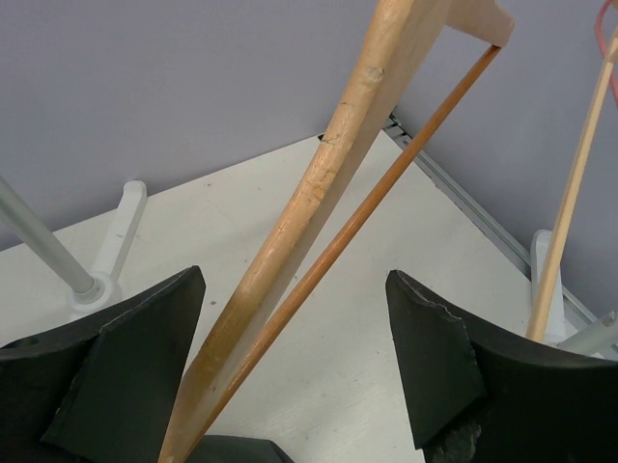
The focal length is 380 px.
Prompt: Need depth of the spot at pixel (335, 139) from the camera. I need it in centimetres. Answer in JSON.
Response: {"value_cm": 12.3}

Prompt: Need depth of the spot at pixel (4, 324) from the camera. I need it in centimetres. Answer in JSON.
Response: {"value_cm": 47.0}

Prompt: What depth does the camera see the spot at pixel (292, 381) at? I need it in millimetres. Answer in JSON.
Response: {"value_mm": 438}

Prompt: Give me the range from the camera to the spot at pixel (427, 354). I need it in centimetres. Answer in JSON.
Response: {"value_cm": 10.0}

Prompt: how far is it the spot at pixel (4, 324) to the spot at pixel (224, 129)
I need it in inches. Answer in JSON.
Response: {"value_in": 15.3}

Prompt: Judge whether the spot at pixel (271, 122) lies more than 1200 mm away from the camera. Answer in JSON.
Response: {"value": false}

